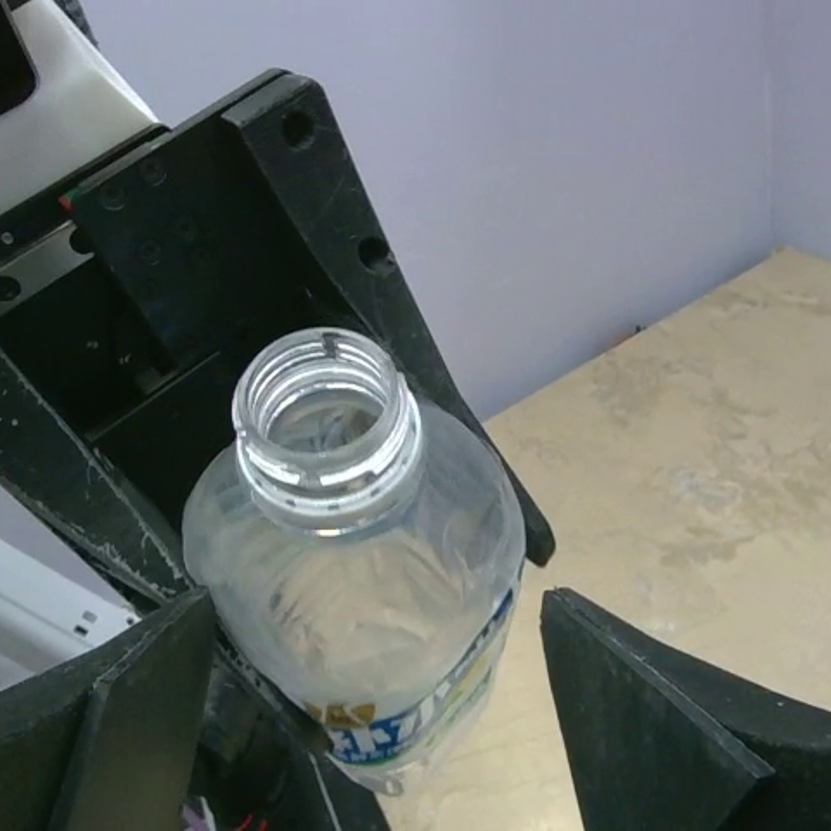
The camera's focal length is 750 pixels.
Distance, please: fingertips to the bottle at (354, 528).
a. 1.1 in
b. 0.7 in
a
